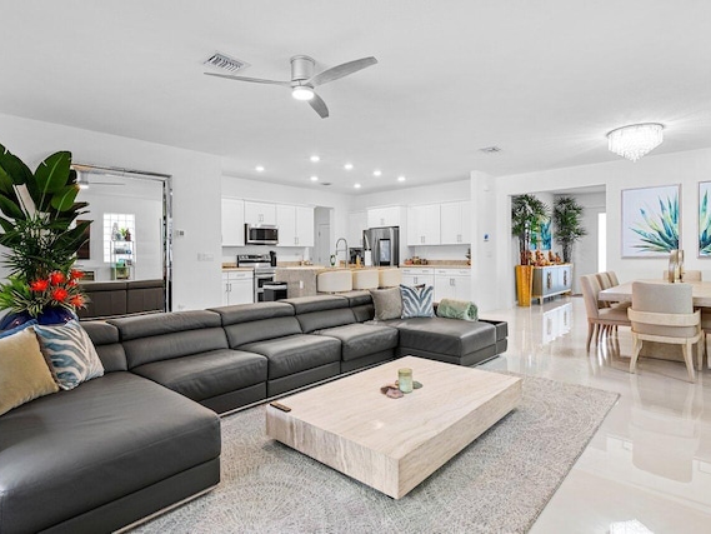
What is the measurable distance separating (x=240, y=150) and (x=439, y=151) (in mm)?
2888

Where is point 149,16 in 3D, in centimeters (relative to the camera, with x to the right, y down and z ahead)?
(-129, -156, 258)

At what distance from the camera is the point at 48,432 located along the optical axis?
5.80 ft

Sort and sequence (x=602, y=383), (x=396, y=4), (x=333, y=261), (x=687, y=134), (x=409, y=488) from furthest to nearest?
(x=333, y=261) → (x=687, y=134) → (x=602, y=383) → (x=396, y=4) → (x=409, y=488)

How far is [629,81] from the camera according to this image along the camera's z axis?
351 centimetres

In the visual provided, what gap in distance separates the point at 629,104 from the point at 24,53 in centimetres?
528

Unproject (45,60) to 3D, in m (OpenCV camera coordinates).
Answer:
(-2.38, -1.59, 3.19)

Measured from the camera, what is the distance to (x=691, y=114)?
169 inches

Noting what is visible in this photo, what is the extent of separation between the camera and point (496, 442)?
2483mm

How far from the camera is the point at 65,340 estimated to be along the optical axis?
241 cm

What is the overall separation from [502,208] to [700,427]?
18.8ft

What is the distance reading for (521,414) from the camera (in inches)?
114

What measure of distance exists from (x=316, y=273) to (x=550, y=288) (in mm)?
5839

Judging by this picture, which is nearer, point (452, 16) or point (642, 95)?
point (452, 16)

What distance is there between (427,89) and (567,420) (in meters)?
2.93

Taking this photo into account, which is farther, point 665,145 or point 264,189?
point 264,189

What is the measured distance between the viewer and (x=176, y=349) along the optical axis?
10.2 feet

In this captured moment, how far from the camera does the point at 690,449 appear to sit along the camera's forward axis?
2.37 meters

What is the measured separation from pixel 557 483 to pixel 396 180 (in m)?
6.83

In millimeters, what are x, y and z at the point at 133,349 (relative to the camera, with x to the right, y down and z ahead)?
(-1577, 586, 2927)

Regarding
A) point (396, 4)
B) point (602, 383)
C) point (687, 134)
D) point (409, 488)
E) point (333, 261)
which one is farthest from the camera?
point (333, 261)

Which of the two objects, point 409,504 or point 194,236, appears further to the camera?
point 194,236

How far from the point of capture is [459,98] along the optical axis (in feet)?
12.8
